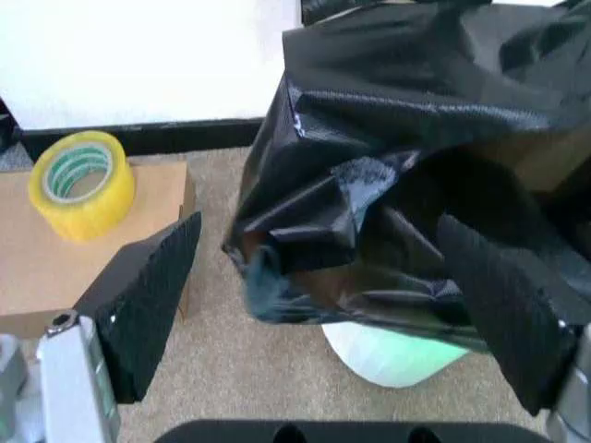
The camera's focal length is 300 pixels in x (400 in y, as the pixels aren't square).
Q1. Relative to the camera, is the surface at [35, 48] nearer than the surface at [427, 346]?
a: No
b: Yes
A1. a

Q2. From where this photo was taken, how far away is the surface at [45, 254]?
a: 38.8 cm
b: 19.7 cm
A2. a

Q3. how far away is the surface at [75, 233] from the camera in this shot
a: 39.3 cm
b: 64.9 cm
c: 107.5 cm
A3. a

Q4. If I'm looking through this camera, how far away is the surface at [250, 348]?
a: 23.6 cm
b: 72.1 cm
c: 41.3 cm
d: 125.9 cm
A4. c

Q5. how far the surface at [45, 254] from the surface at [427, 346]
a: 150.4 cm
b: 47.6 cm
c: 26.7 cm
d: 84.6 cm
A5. b

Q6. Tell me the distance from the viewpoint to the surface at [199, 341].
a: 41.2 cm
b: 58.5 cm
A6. a

